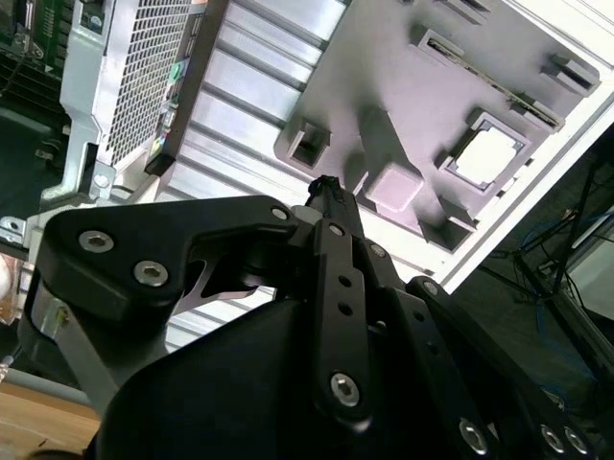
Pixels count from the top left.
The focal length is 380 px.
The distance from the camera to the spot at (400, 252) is 17 in.
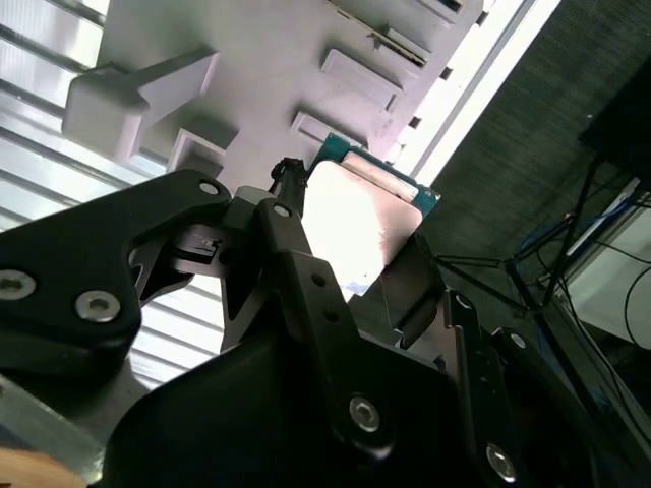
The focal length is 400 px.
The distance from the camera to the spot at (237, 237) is 4 in.
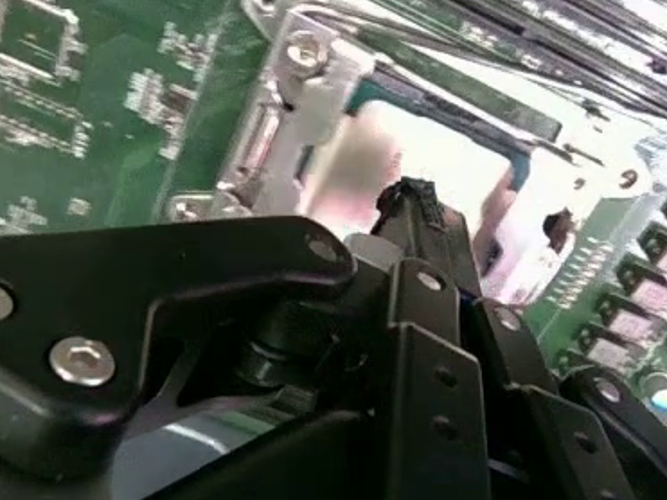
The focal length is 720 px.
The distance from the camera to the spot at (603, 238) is 7 in.
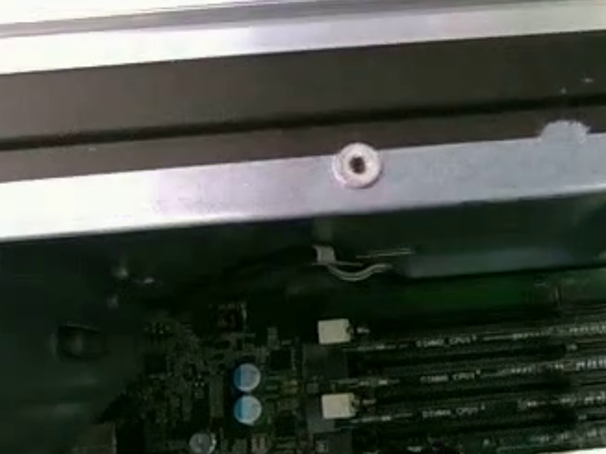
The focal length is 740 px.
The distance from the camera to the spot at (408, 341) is 9 in.
